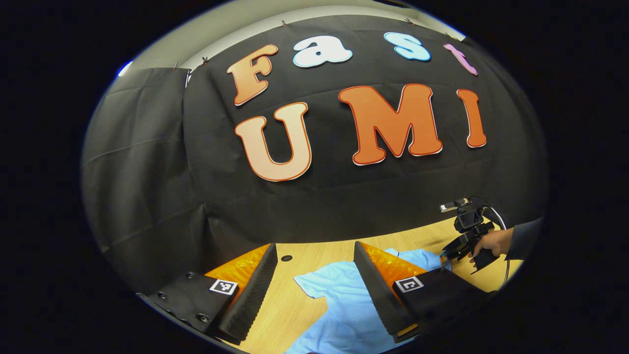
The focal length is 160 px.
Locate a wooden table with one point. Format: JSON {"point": [295, 290]}
